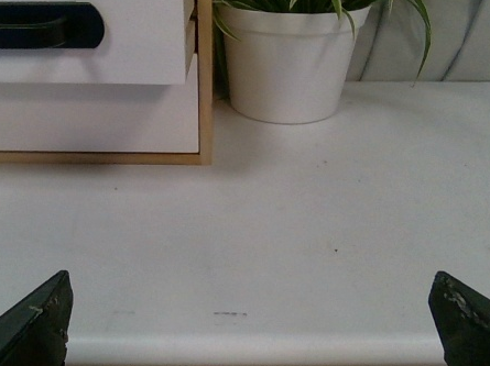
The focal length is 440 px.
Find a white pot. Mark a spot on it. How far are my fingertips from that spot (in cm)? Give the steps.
Where the fingertips would meet: pixel (240, 281), depth: about 10.0 cm
White pot: pixel (287, 59), depth: about 48.1 cm
Ahead = object depth - fingertip depth = 48.1 - 10.0 = 38.1 cm
Right of the fingertips: about 8.2 cm
Down from the fingertips: about -15.8 cm
Straight-line distance = sqrt(ahead^2 + right^2 + down^2) = sqrt(38.1^2 + 8.2^2 + (-15.8)^2) = 42.1 cm
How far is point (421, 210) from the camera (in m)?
0.383
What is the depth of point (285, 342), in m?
0.268
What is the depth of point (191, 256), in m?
0.334
